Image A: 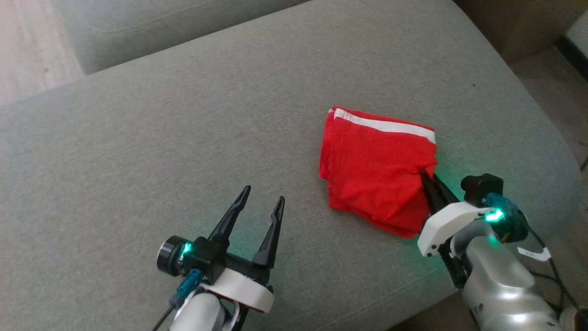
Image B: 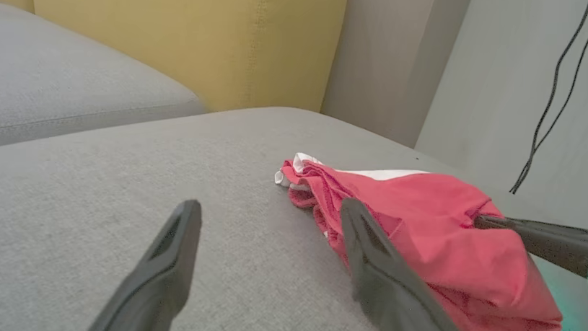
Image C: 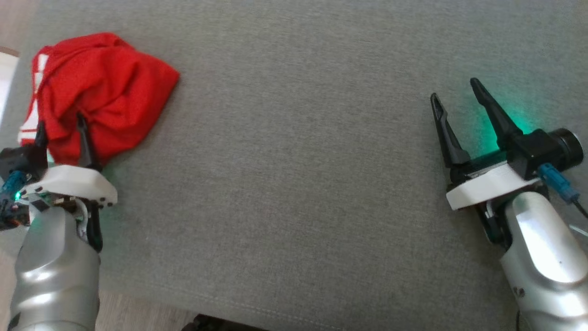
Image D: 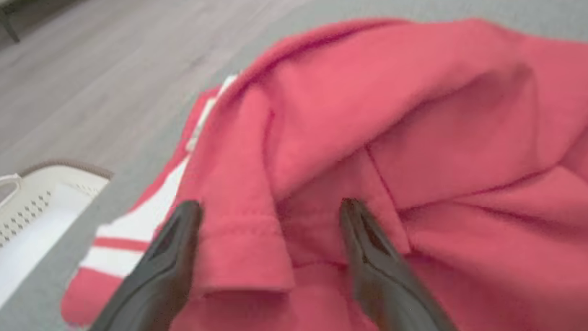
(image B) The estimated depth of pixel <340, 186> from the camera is 25.8cm.
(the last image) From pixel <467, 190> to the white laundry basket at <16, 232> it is 67.4cm.
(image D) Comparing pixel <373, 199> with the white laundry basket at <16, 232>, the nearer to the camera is pixel <373, 199>.
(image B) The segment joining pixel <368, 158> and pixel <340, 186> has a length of 18.2cm.
